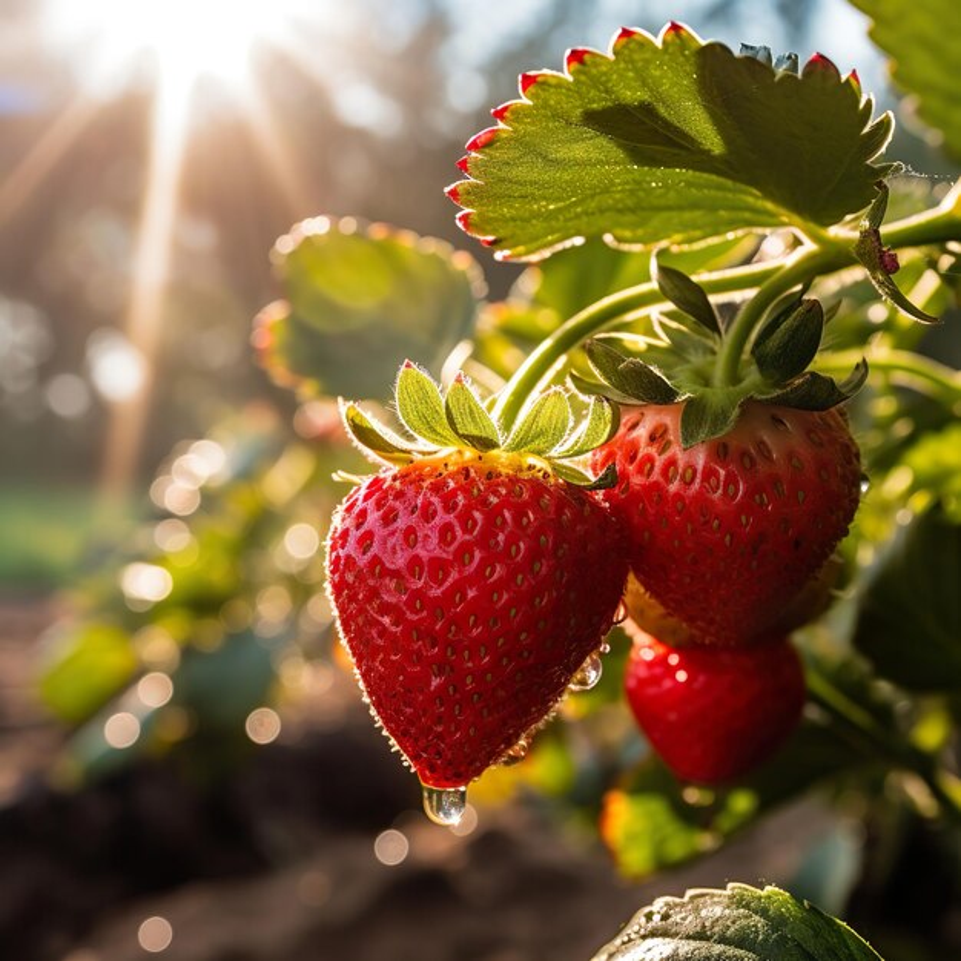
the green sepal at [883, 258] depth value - 203 mm.
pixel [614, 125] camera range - 212 mm.
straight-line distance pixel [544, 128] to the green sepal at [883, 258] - 40 mm.
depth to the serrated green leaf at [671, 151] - 215 mm.
